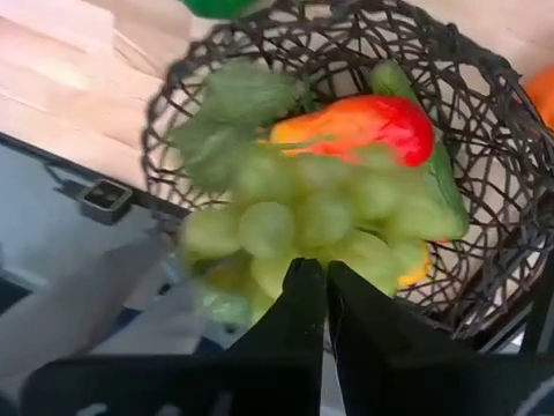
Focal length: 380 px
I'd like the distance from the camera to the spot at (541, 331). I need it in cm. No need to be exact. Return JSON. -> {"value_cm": 26}
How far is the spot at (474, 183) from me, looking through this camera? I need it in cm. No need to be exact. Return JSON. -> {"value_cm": 34}
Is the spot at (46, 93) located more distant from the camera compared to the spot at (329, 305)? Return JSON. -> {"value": true}
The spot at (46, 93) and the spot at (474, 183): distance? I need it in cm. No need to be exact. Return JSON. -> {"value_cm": 47}
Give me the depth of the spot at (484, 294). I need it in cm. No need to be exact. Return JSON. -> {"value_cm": 38}
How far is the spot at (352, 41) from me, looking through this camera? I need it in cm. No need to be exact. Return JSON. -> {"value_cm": 31}
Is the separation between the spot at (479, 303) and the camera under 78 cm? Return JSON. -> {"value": true}
